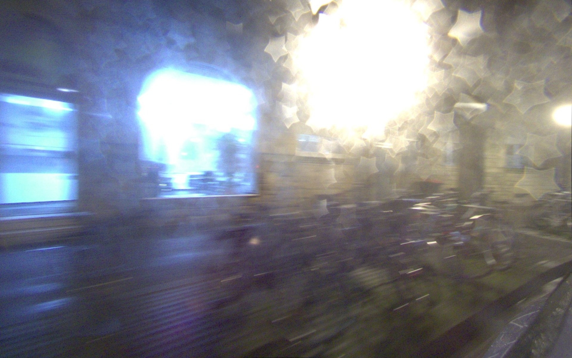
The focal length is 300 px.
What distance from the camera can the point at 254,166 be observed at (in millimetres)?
7898

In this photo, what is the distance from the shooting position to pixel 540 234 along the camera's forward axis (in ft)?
23.0

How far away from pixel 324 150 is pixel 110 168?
236 inches

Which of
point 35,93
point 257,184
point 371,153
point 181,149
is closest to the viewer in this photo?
point 35,93

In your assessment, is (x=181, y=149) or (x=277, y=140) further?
(x=277, y=140)

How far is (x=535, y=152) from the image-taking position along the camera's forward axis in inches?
532

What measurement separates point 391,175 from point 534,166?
7860 millimetres

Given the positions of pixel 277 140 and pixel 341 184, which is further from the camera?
pixel 341 184

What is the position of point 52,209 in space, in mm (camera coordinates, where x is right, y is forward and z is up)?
(-4320, 5568, -620)

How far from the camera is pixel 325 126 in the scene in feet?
30.7

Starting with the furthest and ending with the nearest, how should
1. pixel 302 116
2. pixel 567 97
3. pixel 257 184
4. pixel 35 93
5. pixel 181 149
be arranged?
1. pixel 567 97
2. pixel 302 116
3. pixel 257 184
4. pixel 181 149
5. pixel 35 93

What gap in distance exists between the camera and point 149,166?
6.32 meters

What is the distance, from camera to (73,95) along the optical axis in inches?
219

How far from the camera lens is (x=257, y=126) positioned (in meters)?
7.92

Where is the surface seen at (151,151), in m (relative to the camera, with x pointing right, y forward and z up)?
(-2.80, 6.34, 0.50)

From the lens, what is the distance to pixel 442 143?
1181cm

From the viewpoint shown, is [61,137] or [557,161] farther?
[557,161]

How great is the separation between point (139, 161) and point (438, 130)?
10802mm

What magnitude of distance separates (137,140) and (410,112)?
9.63 m

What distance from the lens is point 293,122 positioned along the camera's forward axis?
851 centimetres

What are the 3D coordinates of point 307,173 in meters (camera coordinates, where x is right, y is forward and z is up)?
(0.76, 8.72, 0.07)

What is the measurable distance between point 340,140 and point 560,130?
38.3ft

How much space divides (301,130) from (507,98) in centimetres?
943
